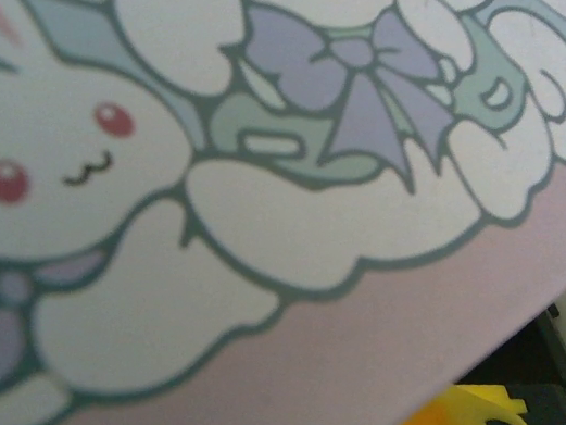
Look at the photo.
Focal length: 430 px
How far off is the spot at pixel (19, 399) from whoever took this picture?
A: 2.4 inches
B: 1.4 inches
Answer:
B
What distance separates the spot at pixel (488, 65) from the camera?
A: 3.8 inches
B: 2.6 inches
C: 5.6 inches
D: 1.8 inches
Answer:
B
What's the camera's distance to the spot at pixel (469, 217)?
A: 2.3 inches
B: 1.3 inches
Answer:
A
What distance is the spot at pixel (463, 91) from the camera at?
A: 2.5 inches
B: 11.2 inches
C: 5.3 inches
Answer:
A
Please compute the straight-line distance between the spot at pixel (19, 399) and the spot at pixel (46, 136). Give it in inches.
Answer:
1.0 inches.
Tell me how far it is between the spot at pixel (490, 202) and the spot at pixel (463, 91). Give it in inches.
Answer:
0.7 inches.
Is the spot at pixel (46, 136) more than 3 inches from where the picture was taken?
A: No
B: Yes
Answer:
A
